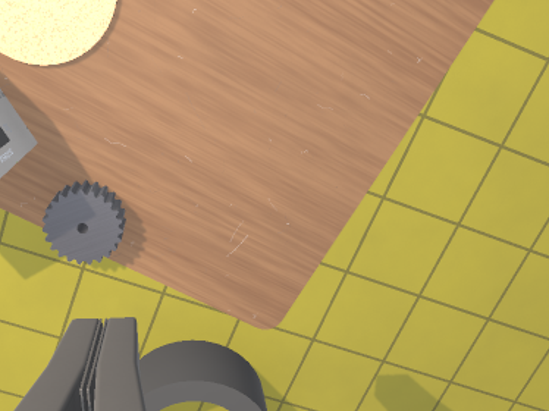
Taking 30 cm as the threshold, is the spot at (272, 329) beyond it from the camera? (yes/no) Yes
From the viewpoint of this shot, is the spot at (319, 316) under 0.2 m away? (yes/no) No
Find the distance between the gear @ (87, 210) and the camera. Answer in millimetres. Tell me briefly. The gear @ (87, 210) sits 339 mm from the camera.
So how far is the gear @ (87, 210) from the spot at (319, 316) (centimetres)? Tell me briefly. The segment joining the gear @ (87, 210) and the spot at (319, 316) has a length of 17.8 cm.
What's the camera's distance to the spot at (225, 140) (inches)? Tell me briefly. The spot at (225, 140) is at a depth of 14.2 in.
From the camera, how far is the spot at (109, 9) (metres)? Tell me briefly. The spot at (109, 9) appears at a camera distance of 0.322 m.
